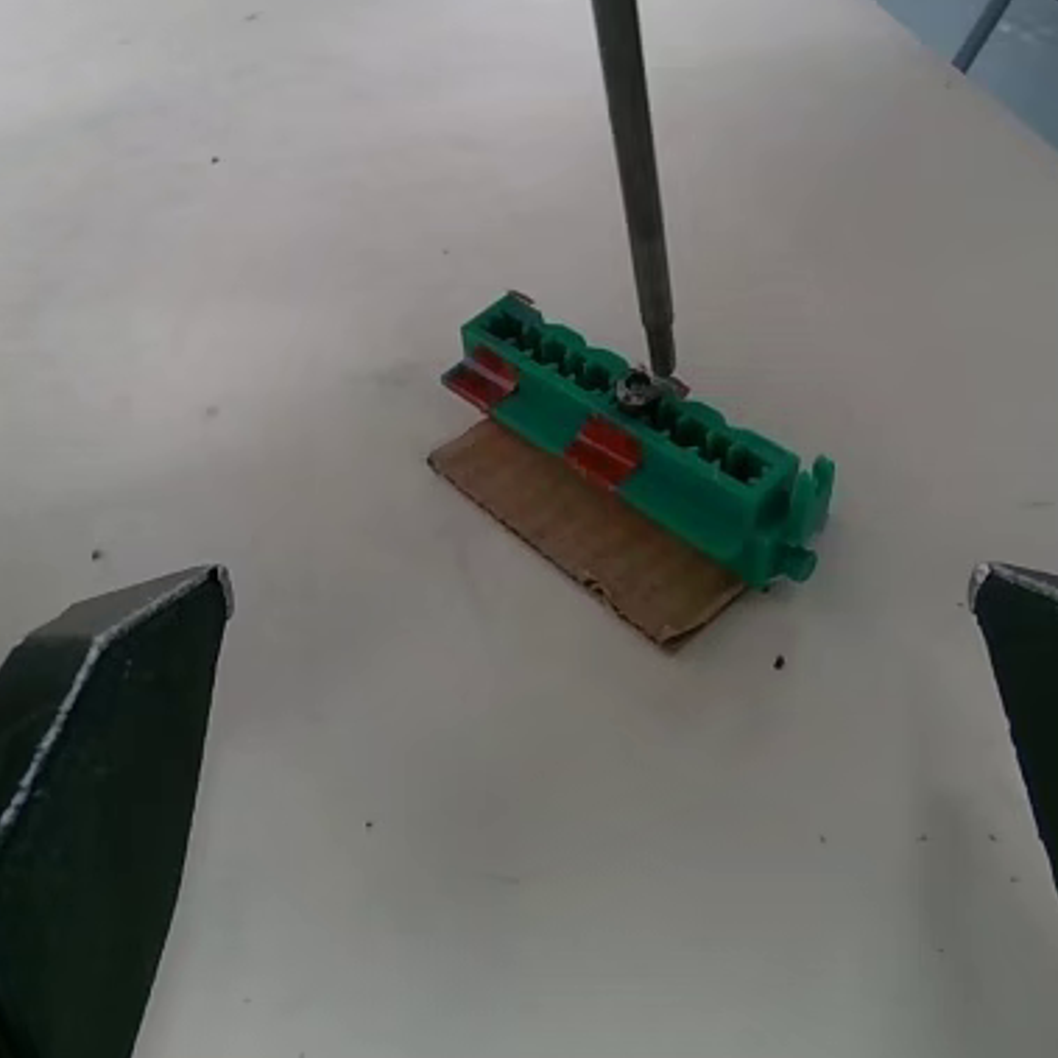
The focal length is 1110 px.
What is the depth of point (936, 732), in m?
0.11
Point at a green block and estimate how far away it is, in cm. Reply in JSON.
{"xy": [716, 481], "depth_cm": 11.6}
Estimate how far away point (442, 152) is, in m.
0.19
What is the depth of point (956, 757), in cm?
10.8
